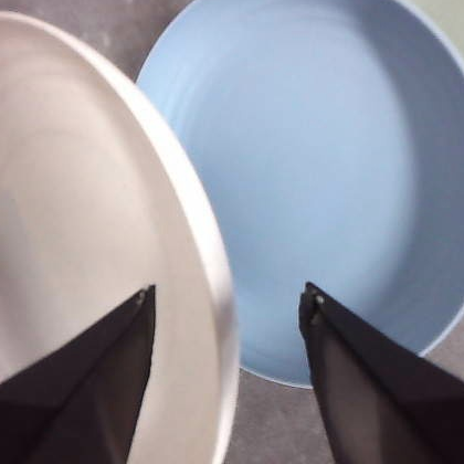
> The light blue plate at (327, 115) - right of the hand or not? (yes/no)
yes
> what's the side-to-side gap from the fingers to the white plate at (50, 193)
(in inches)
2.9 in left
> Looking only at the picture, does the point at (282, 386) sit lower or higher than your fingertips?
lower
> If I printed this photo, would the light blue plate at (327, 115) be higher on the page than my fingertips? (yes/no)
yes
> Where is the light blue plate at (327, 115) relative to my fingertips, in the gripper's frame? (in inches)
1.9 in right, then 0.9 in up, then 5.3 in forward
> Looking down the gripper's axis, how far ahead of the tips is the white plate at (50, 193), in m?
about 0.080 m
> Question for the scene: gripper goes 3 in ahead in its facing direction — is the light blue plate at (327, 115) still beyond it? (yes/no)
yes
